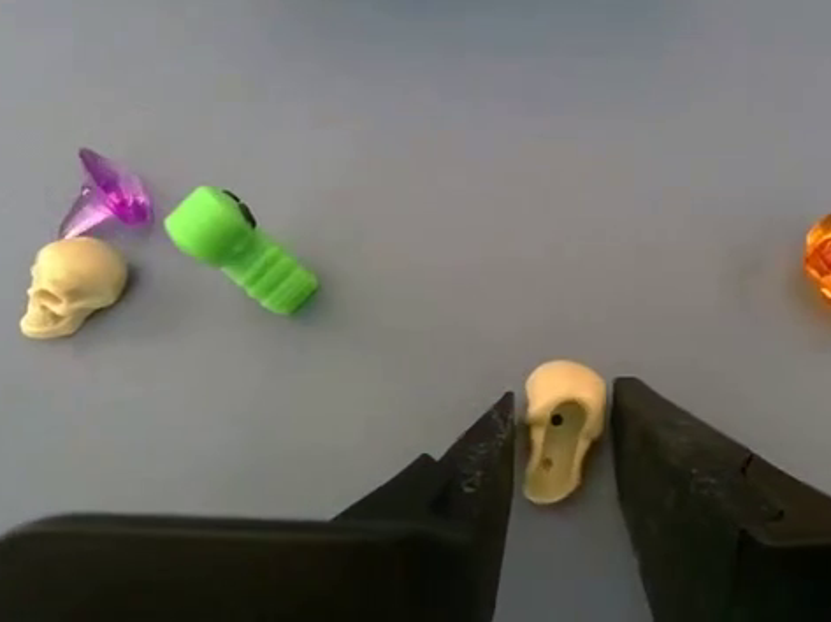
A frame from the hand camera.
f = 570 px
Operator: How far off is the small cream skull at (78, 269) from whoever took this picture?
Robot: 11.7 cm.
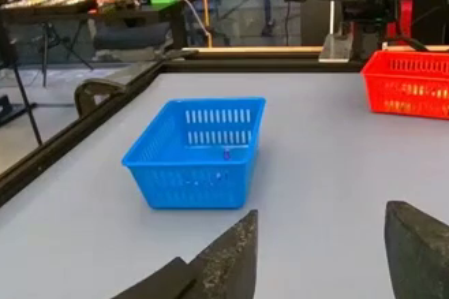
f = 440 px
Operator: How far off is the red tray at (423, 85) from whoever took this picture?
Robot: 53.1 cm.
